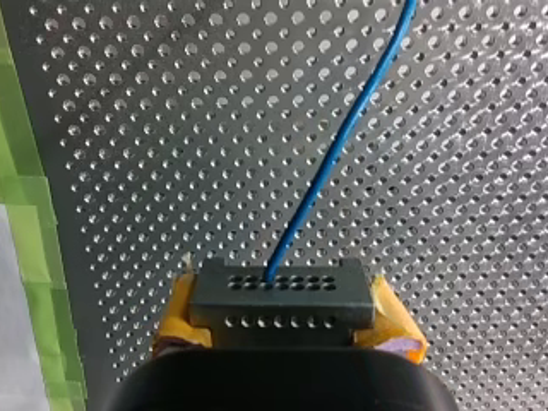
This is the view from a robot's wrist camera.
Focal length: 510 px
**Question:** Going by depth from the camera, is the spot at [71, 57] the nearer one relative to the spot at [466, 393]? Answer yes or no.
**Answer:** Yes.

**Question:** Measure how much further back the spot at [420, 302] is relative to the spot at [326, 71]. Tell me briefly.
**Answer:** Roughly 96 mm farther from the camera.

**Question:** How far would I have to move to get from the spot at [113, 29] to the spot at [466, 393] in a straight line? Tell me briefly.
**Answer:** About 491 mm, straight-line.

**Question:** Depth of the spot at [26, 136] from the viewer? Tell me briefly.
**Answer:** About 419 mm from the camera.

